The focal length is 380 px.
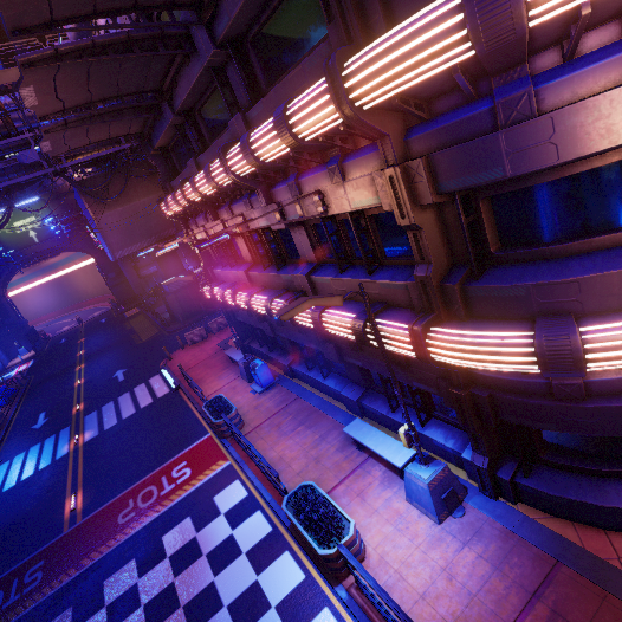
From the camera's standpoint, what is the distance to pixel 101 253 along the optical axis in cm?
5581

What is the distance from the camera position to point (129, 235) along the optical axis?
30.8m

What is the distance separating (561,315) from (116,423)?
21408mm

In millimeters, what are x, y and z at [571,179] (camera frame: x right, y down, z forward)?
(3868, -1969, 5727)

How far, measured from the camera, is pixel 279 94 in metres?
8.22

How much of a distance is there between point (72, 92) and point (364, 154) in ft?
30.5

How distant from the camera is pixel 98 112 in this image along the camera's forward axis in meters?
13.0

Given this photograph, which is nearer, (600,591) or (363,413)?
(600,591)

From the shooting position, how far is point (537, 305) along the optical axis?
614 cm

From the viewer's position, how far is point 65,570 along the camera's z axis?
11981mm

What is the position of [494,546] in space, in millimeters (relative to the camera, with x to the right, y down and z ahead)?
(3750, 4827, 7984)

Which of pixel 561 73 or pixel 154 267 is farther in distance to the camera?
pixel 154 267

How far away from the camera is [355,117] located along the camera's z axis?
19.3 feet

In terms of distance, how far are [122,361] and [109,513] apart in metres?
19.5

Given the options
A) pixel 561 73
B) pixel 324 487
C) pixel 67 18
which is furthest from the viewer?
pixel 324 487

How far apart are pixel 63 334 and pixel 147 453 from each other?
164 ft

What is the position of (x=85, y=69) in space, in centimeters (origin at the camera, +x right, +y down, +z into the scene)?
(-595, -637, 964)

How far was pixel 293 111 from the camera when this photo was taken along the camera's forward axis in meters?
6.81

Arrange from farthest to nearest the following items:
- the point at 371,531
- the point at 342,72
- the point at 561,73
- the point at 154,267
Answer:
the point at 154,267 > the point at 371,531 > the point at 342,72 > the point at 561,73

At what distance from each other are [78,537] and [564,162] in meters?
17.2

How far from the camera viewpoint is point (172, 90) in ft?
41.4

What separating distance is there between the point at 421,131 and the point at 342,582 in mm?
9172

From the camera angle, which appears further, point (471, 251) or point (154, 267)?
point (154, 267)
